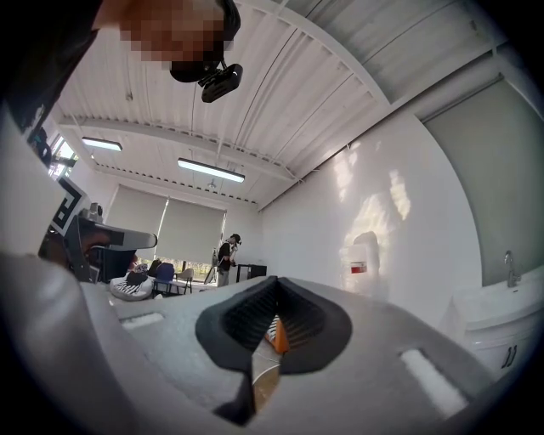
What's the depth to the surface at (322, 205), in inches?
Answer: 78.1 inches
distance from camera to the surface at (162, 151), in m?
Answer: 1.992 metres
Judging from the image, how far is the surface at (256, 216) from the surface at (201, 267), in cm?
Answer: 231.1 centimetres
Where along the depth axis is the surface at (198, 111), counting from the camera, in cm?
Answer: 137.9 centimetres
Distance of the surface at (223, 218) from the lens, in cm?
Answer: 390.7 centimetres
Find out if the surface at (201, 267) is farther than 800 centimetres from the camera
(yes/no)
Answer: no
